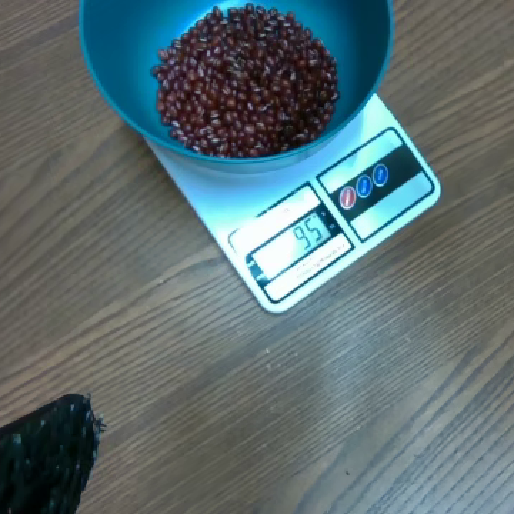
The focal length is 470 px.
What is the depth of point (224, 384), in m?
0.312
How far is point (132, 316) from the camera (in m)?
0.315
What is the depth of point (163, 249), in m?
0.324
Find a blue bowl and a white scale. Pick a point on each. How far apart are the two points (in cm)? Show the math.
Blue bowl: at (129, 27), depth ≈ 27.7 cm
White scale: at (297, 219), depth ≈ 31.5 cm
Offset across the image ≈ 15.0 cm
Depth offset = 31.5 - 27.7 = 3.8 cm
Total distance = √(offset across the image² + depth offset²) = √(15.0² + 3.8²) = 15.5 cm
